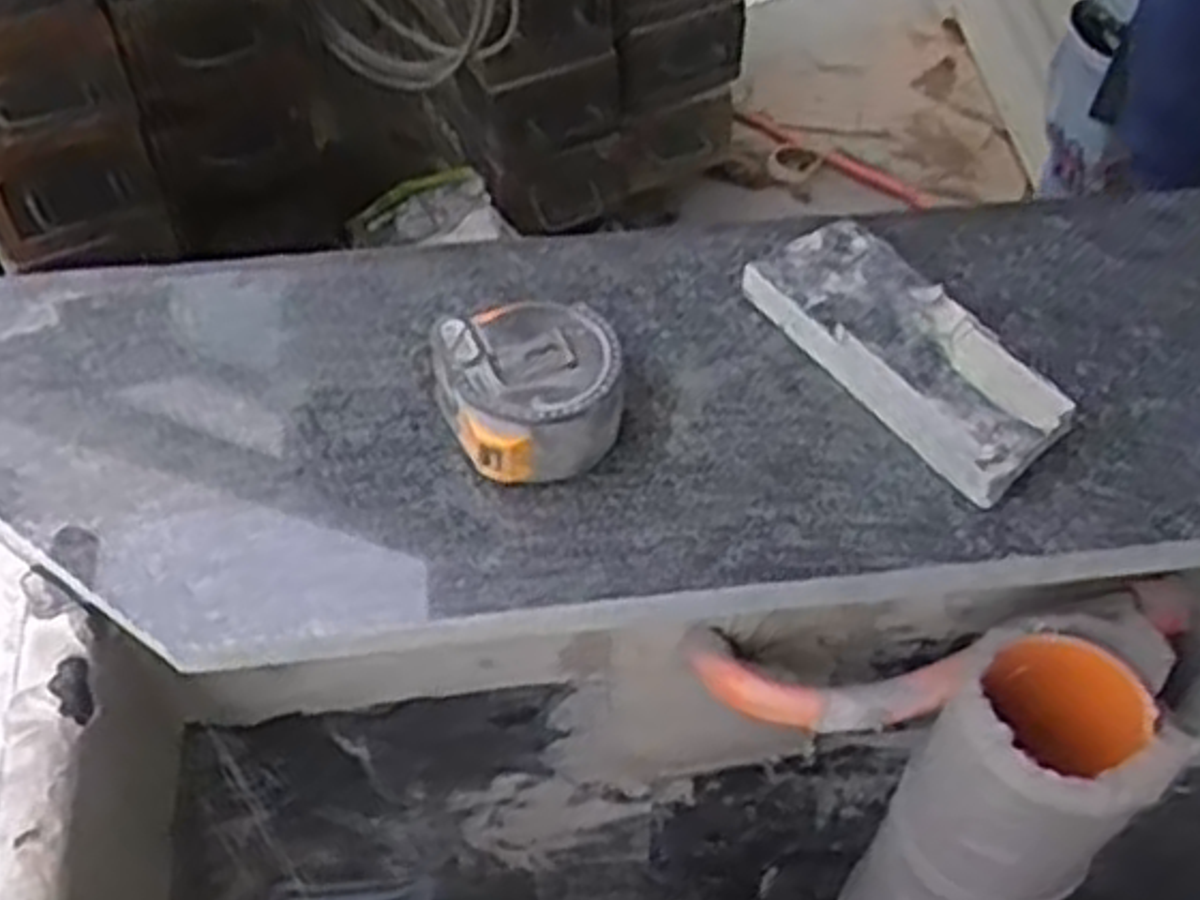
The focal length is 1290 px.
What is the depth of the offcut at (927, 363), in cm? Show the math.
Edge pixels: (782, 245), (1031, 464)
True size ≈ 13.8 cm
Size in pixels = √((1031 − 782)² + (464 − 245)²) = 332 px
Distance from the camera = focal length × true size ÷ size in pixels = 1290 × 13.8 ÷ 332 = 53.6 cm
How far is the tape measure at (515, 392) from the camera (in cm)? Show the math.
Edge pixels: (434, 392), (624, 392)
True size ≈ 7.5 cm
Size in pixels = 624 − 434 = 190 px
Distance from the camera = focal length × true size ÷ size in pixels = 1290 × 7.5 ÷ 190 = 50.9 cm
